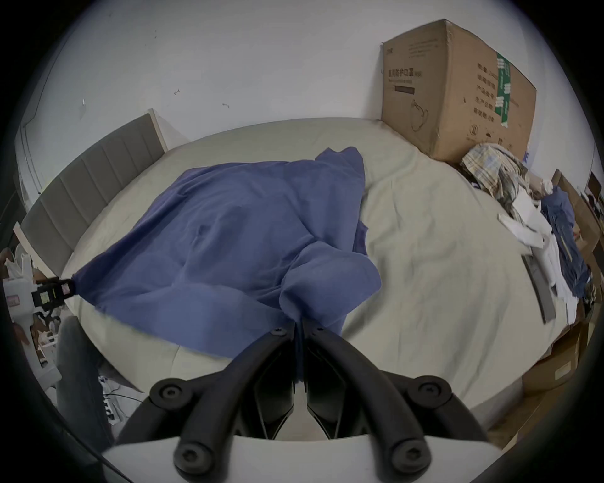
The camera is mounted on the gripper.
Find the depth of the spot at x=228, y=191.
approximately 32.4 cm
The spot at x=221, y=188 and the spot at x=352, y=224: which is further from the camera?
the spot at x=221, y=188
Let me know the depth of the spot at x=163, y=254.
approximately 23.7 cm
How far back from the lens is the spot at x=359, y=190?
approximately 28.7 cm
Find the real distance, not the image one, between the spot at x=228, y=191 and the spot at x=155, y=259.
approximately 18.7 cm
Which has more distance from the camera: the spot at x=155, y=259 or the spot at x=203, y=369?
the spot at x=155, y=259
